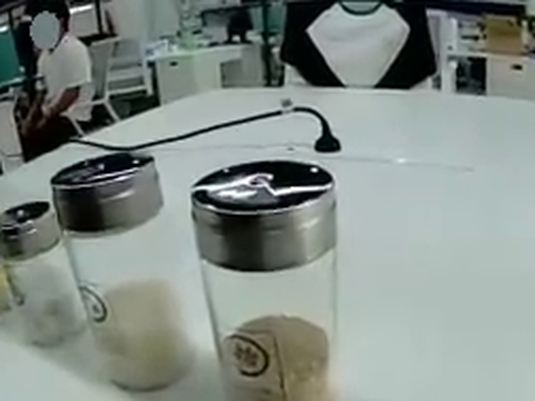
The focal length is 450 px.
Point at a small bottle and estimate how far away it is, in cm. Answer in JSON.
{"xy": [262, 215], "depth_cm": 14.7}
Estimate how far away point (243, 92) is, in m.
1.165
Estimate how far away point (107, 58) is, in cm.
249.5
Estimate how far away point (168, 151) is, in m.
0.676
